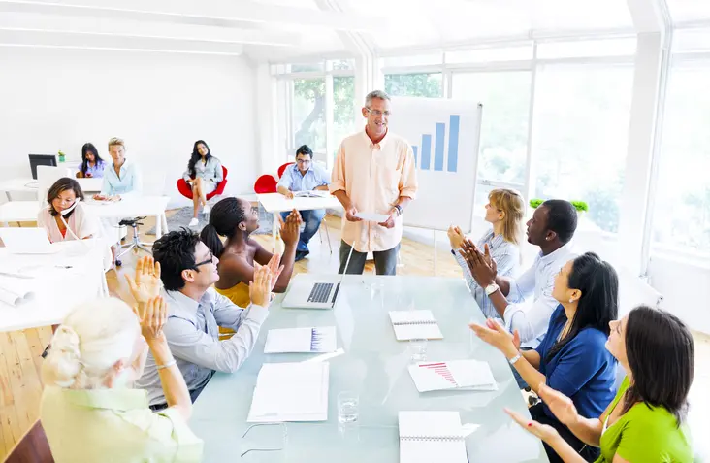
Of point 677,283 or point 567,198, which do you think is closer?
point 677,283

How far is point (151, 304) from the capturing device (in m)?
1.73

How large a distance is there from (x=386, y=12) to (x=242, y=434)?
597 centimetres

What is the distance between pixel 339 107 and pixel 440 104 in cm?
442

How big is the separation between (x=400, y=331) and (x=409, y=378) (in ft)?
1.24

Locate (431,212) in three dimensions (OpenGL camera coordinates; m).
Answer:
(0.64, 0.16, -4.40)

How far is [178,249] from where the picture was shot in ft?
6.88

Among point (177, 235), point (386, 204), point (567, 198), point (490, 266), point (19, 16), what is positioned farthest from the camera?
point (19, 16)

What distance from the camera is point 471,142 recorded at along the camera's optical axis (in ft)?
13.3

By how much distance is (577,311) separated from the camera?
6.56 feet

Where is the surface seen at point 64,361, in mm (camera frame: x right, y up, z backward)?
(-727, -325, -1309)

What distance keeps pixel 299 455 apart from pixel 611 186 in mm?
4338

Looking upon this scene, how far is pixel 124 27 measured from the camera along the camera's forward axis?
22.4 ft

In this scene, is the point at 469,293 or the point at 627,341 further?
the point at 469,293

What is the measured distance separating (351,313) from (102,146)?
290 inches

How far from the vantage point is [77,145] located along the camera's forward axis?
8242mm

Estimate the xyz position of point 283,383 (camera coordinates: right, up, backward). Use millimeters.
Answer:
(-254, -543, -1866)

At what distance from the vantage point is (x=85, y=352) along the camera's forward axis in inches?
52.4

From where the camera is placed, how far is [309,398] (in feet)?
5.83

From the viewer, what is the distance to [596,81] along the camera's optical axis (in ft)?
16.0

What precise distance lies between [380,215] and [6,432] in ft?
8.14

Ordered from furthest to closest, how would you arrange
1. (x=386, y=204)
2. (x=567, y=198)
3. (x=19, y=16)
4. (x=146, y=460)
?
(x=19, y=16) > (x=567, y=198) > (x=386, y=204) > (x=146, y=460)
